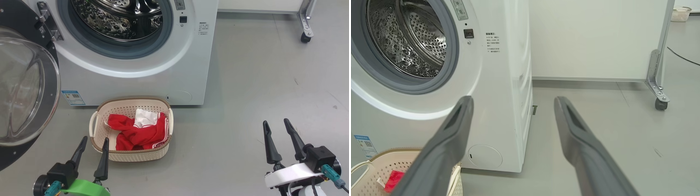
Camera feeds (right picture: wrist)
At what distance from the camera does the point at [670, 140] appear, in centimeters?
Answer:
~81.4 centimeters
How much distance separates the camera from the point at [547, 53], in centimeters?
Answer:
~106.6 centimeters
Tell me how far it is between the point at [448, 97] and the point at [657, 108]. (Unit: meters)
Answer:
~0.917 meters
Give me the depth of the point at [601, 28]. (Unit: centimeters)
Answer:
~98.1 centimeters
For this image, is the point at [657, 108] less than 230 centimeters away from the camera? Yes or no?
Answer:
Yes
